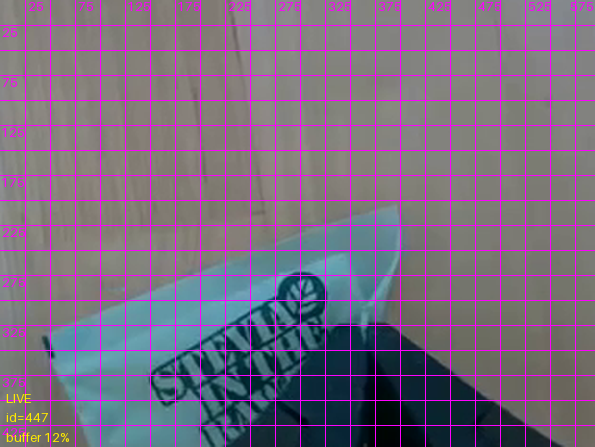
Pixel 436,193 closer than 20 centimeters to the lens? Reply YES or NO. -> YES
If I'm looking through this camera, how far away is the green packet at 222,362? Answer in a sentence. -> The estimated depth of the green packet at 222,362 from the camera is 11.0 centimeters.
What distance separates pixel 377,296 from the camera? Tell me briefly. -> The distance from the camera to pixel 377,296 is 11.1 centimeters.
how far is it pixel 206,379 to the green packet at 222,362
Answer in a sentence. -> The straight-line distance between pixel 206,379 and the green packet at 222,362 is 0.4 centimeters.
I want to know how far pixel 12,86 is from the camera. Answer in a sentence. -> Seen from the camera, pixel 12,86 lies at a depth of 11.4 centimeters.
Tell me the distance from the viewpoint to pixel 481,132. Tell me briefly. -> The distance between the lens and pixel 481,132 is 11.4 centimeters.
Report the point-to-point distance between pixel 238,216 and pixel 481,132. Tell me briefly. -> Between pixel 238,216 and pixel 481,132, the distance is 4.7 centimeters.
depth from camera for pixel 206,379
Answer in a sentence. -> As far as I can tell, pixel 206,379 is 10.9 centimeters from the camera.
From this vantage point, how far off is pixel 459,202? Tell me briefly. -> The distance from the camera to pixel 459,202 is 11.3 centimeters.
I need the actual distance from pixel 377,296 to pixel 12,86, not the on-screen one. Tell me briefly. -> Pixel 377,296 and pixel 12,86 are 7.8 centimeters apart.
